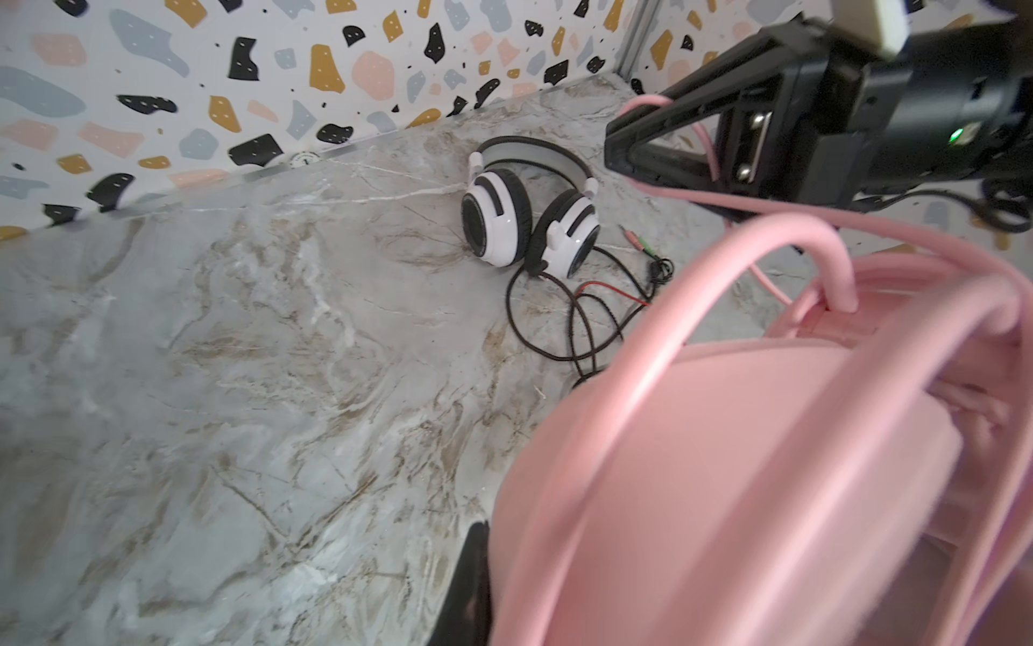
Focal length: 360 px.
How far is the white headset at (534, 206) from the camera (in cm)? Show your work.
Physical span ~ 14.8 cm
Edge pixels: (464, 194), (597, 218)
Span in pixels = sqrt((597 - 464)**2 + (218 - 194)**2) = 135 px
Distance from the camera = focal length * physical span / span in pixels = 360 * 14.8 / 135 = 39.5 cm
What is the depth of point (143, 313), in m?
0.36
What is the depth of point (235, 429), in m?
0.33
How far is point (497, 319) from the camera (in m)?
0.43
